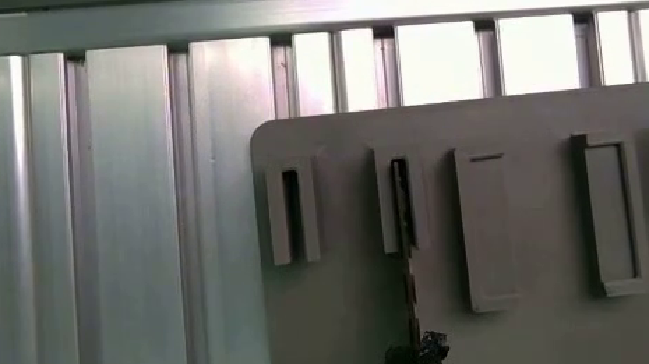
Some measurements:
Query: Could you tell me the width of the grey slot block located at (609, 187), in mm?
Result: ~20 mm.
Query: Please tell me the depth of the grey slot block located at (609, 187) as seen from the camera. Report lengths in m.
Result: ~0.197 m.
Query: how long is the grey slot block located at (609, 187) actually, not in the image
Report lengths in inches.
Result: ~2.2 in.
